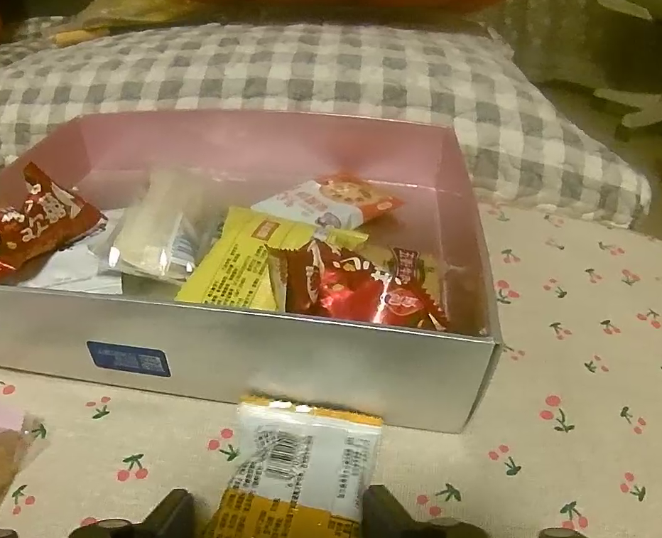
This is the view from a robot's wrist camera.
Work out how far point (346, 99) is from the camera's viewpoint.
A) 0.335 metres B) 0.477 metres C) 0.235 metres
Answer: A)
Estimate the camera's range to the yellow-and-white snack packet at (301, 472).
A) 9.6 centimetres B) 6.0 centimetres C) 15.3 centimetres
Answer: C)
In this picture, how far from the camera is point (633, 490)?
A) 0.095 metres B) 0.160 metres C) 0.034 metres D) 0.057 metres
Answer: B)
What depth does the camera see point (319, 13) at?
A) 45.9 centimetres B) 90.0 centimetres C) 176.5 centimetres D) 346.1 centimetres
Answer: A)
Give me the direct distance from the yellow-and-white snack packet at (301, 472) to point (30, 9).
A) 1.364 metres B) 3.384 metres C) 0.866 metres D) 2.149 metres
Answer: C)
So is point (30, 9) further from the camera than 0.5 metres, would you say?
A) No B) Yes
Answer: B)
